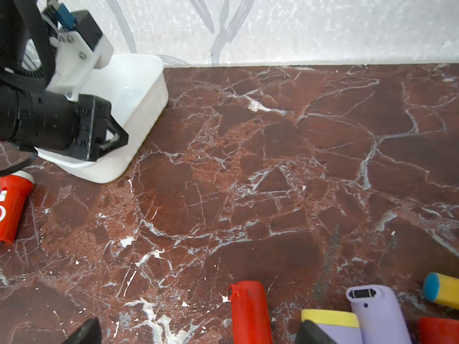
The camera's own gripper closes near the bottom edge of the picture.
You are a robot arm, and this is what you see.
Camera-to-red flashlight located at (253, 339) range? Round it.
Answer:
About 21 centimeters from the camera.
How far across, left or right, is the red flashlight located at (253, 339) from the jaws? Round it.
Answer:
5 centimeters to the right or so.
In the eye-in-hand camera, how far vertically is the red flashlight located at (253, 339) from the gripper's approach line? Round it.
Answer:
11 centimeters down in the wrist view.
